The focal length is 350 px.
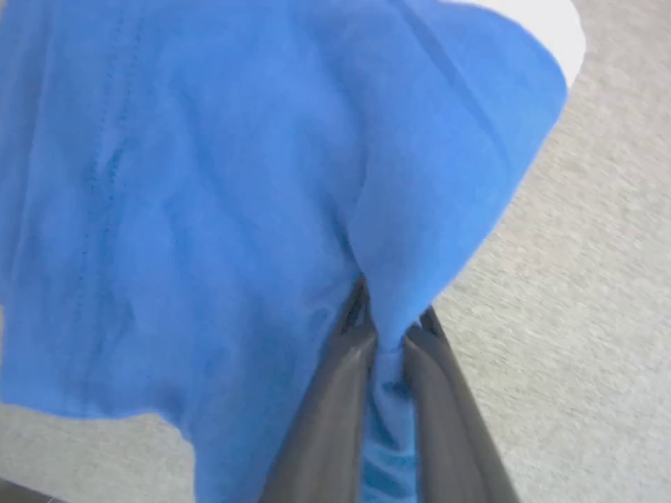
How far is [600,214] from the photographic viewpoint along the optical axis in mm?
128

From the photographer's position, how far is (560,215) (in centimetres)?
12.8

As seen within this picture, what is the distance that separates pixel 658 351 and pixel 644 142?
3.50 inches

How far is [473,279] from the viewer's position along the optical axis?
12.8cm

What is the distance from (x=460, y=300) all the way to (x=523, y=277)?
0.088 feet

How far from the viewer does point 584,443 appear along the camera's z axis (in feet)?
0.428

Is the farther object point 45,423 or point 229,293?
point 45,423

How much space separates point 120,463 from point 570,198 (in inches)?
8.05

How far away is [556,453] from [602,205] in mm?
104

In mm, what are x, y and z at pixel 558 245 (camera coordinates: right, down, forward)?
(88, -2, 128)

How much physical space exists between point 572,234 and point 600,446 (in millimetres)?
90

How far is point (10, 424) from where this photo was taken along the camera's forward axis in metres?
0.135

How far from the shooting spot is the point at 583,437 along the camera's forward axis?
0.130m

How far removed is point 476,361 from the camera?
0.425 feet

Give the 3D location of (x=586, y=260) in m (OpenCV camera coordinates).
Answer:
(0.100, 0.004, 0.128)

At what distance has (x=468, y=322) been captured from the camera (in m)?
0.129

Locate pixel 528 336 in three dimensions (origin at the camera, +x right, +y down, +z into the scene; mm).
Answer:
(76, 34, 129)

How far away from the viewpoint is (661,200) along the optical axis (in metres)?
0.130

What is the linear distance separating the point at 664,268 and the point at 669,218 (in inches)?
0.86
